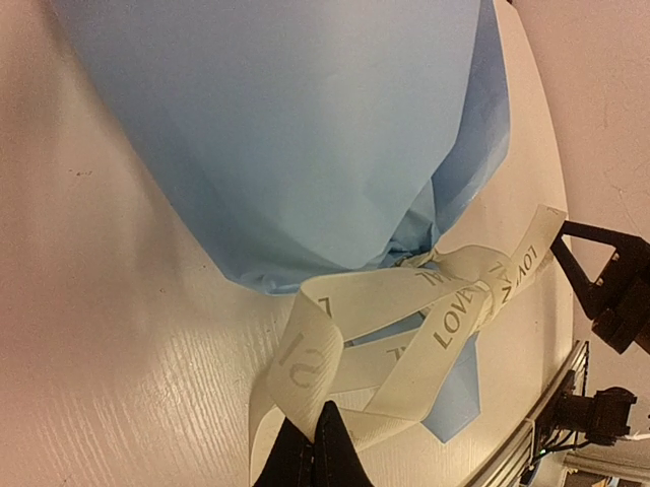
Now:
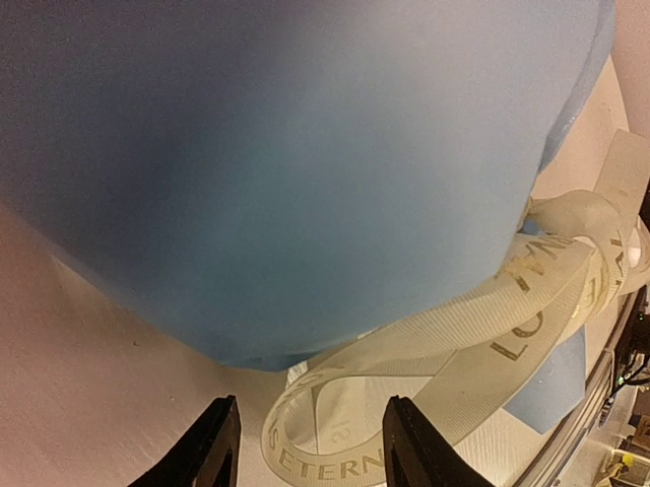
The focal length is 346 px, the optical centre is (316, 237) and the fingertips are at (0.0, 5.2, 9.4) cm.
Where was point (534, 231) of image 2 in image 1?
[432, 268]
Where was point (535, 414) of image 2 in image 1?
[442, 427]
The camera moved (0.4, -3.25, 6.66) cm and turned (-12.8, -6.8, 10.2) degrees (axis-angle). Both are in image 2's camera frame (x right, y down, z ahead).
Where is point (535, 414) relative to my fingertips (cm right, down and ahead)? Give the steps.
Match in image 1: (442, 427)
Lens distortion: too large to triangulate
Depth: about 12.9 cm
Right of the camera: about 10.6 cm
Down from the camera: about 8.6 cm
Offset = (right, down, depth) - fingertips = (10.6, 8.6, 12.9) - (0.0, 5.2, 9.4) = (10.6, 3.4, 3.5) cm
Is that point where the fingertips would close? no
